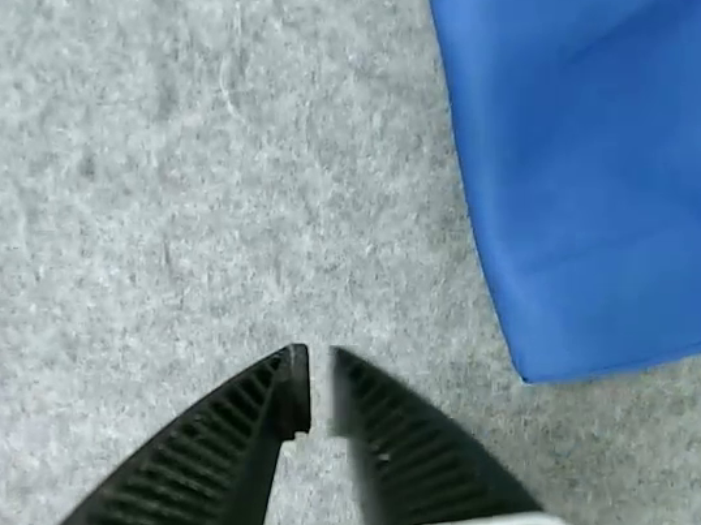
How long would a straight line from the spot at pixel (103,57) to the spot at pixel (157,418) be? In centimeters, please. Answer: I get 13.3 cm.
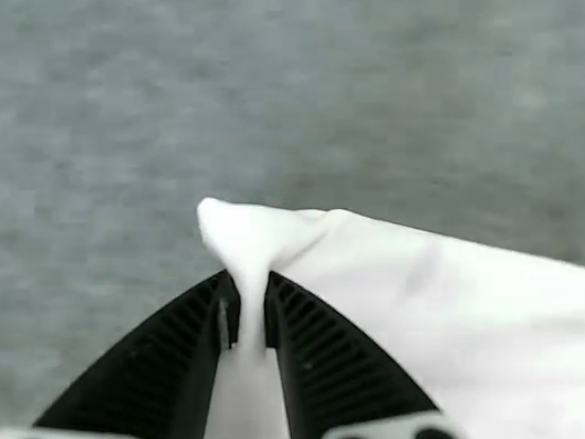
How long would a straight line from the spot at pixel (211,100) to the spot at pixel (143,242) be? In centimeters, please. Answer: I get 6.0 cm.
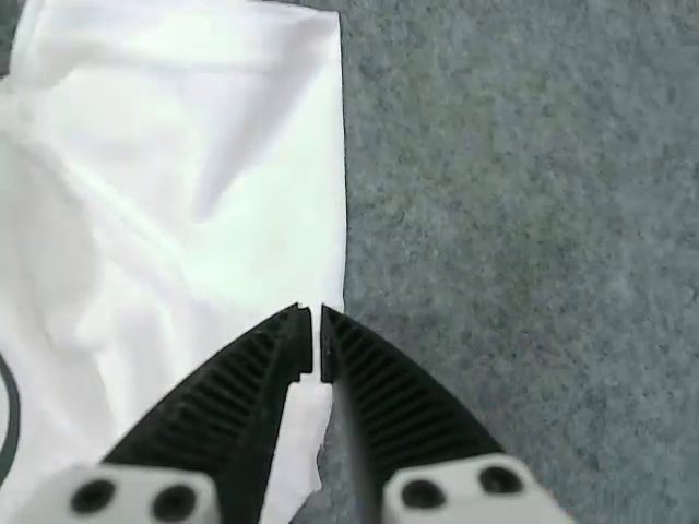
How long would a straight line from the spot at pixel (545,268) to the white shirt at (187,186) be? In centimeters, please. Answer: I get 15.8 cm.
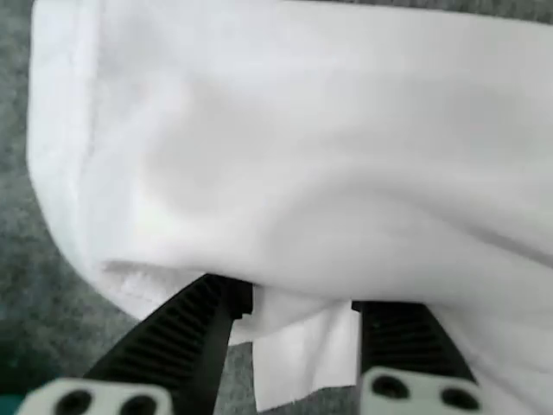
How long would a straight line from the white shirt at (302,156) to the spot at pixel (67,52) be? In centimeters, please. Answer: I get 7.7 cm.
